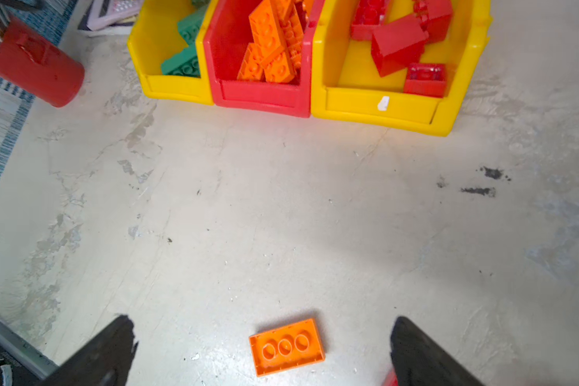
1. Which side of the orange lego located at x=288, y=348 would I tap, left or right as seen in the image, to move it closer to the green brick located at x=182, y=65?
right
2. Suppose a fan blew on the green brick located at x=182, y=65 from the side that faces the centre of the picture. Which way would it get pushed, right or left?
left
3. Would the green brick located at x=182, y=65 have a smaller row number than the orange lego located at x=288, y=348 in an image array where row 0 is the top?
yes
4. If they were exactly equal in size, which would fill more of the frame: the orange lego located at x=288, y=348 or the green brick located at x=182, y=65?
the orange lego
